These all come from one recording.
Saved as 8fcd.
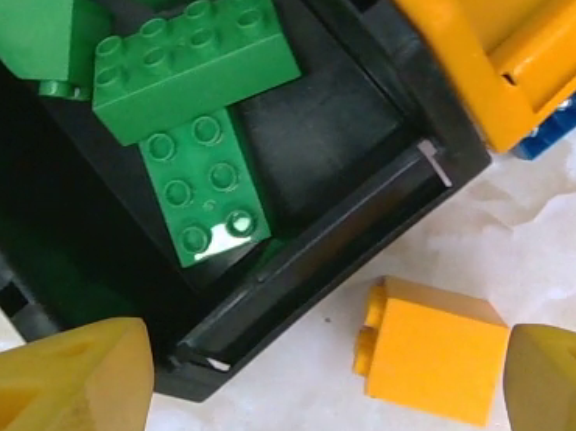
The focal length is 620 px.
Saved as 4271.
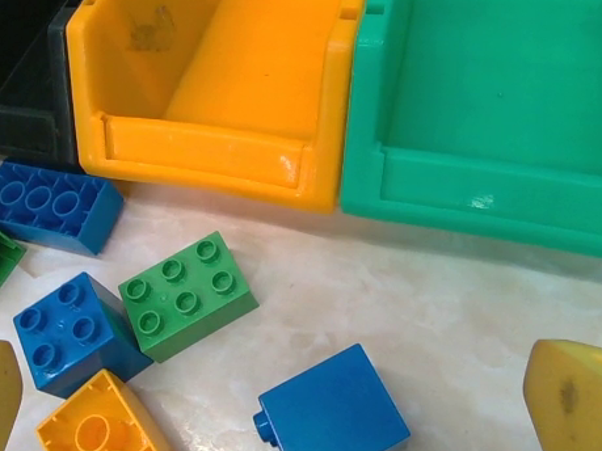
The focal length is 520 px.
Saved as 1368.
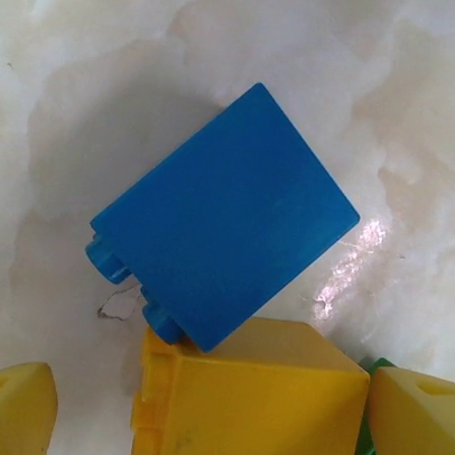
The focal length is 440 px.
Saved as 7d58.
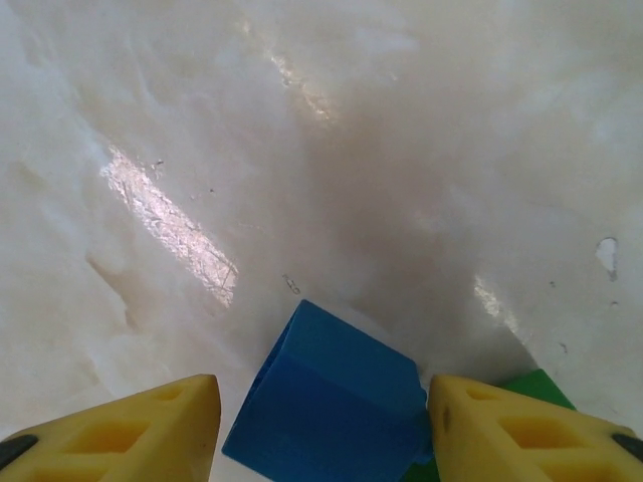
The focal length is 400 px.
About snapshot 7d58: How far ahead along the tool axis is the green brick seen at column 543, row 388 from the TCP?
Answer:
0.7 centimetres
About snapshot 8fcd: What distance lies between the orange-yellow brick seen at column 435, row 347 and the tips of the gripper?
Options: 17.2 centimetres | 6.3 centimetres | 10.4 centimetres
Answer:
10.4 centimetres
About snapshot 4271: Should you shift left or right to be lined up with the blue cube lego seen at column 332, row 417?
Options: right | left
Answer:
right
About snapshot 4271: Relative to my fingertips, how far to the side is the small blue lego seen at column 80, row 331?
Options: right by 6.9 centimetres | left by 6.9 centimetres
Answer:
left by 6.9 centimetres
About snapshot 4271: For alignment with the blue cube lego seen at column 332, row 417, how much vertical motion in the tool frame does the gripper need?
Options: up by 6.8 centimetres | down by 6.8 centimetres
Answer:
down by 6.8 centimetres
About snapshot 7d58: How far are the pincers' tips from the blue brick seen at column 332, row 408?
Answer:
1.0 centimetres
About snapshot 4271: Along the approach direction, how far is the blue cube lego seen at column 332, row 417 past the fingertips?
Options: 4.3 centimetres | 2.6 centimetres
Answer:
4.3 centimetres
